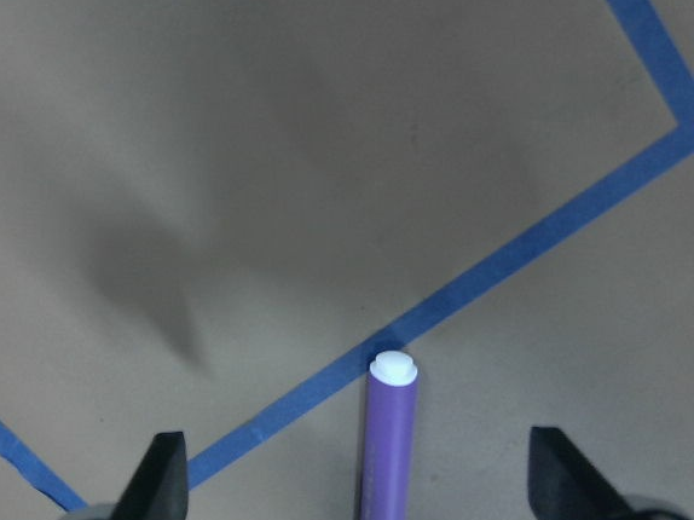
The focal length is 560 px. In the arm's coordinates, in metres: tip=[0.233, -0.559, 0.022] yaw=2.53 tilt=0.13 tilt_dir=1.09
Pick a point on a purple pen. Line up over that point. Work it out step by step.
Purple pen: at (392, 394)
Going straight down, the gripper lands at: (346, 390)
Gap right in the image ≈ 0.014 m
Gap up in the image ≈ 0.005 m
Image right, in the arm's axes = (cos(yaw), sin(yaw)) = (cos(2.53), sin(2.53)) = (-0.819, 0.574)
Image up, in the arm's axes = (-sin(yaw), cos(yaw)) = (-0.574, -0.819)
Move = gap right × image right + gap up × image up = 0.014 × (-0.819, 0.574) + 0.005 × (-0.574, -0.819) = (-0.014, 0.004) m
Goal = tip + move = (0.233, -0.559) + (-0.014, 0.004) = (0.219, -0.555) m
Length of the move = √((-0.014)² + 0.004²) = 0.015 m
Lined up already (within 0.02 m)? 0.015 < 0.02, so yes
